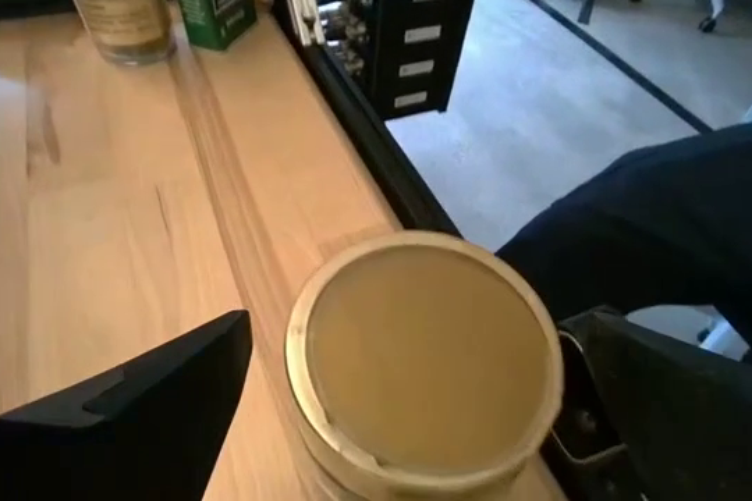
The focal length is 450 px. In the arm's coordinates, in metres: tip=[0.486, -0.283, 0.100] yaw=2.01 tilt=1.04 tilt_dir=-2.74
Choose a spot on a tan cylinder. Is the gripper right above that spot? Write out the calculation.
Tan cylinder: at (419, 358)
Going straight down, the gripper lands at: (406, 333)
Error right in the picture ≈ 0.002 m
Error up in the picture ≈ -0.011 m
Picture right, in the arm's axes = (cos(yaw), sin(yaw)) = (cos(2.01), sin(2.01)) = (-0.425, 0.905)
Picture up, in the arm's axes = (-sin(yaw), cos(yaw)) = (-0.905, -0.425)
Move = error right × picture right + error up × picture up = 0.002 × (-0.425, 0.905) + (-0.011) × (-0.905, -0.425) = (0.009, 0.006) m
Goal = tip + move = (0.486, -0.283) + (0.009, 0.006) = (0.495, -0.277) m
Length of the move = √(0.009² + 0.006²) = 0.011 m
Lined up (within 0.02 m)? 0.011 < 0.02, so yes
